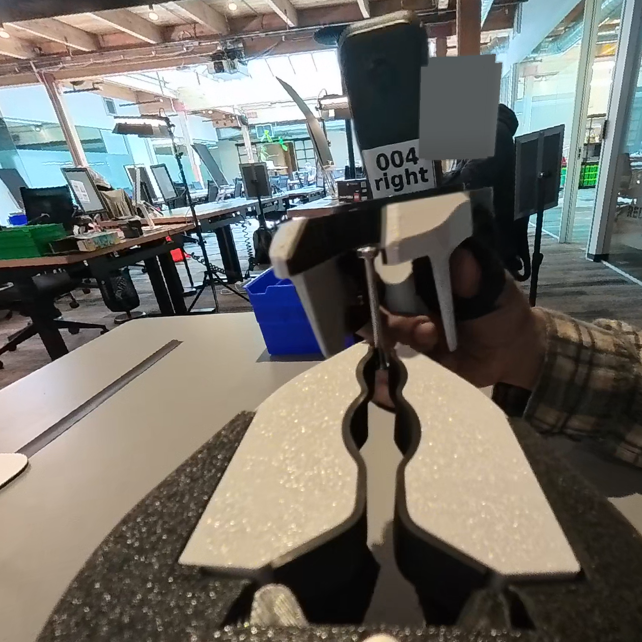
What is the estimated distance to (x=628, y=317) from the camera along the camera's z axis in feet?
7.698

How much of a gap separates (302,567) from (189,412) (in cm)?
45.0

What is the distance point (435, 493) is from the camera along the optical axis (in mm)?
69

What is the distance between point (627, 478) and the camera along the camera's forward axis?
0.263m

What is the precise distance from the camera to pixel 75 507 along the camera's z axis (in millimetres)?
353

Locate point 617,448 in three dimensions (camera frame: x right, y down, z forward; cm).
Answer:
(22.1, 9.6, 26.1)

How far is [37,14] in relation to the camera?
15.431 feet

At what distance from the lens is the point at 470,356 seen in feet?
0.762

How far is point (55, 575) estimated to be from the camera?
0.286 m

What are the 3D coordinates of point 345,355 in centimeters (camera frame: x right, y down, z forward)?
(0.8, 1.1, 11.6)

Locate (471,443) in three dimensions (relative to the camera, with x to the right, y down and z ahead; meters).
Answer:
(0.033, 0.027, 0.080)

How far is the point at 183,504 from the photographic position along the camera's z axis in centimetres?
7.3

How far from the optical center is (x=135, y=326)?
84.3 centimetres
